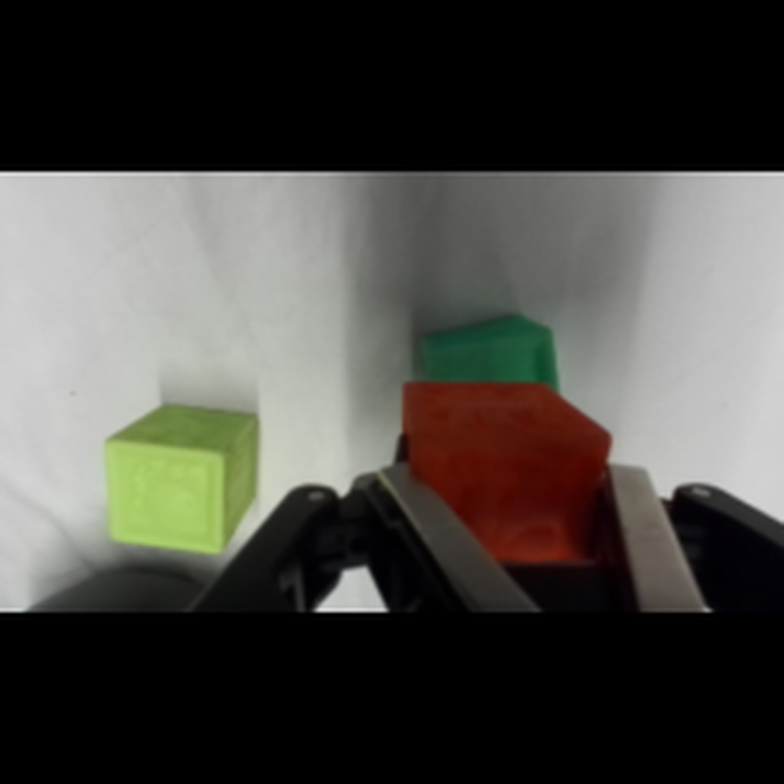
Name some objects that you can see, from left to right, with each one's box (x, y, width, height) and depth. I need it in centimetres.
1. lime green block: [105, 406, 154, 147]; 19.9 cm
2. lime green block: [420, 315, 140, 77]; 17.9 cm

